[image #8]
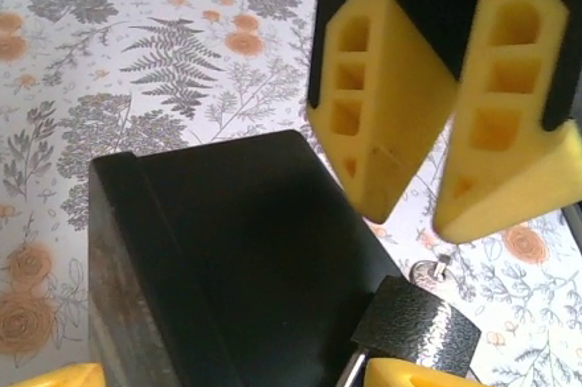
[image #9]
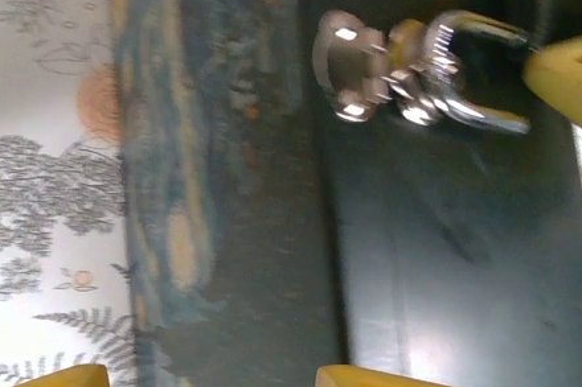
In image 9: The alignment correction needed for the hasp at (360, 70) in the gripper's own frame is 1in to the right and 2in up.
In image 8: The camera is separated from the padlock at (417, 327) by 6in.
